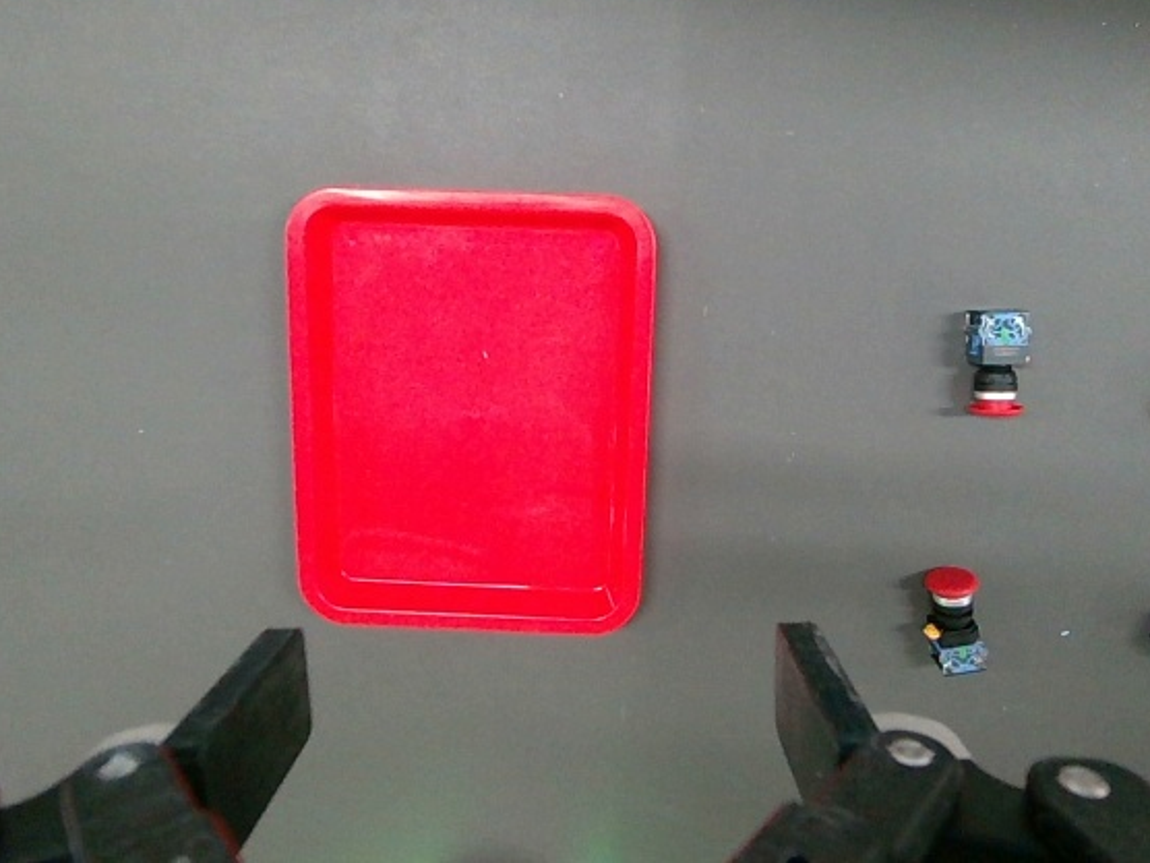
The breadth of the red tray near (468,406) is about 10.6 inches.
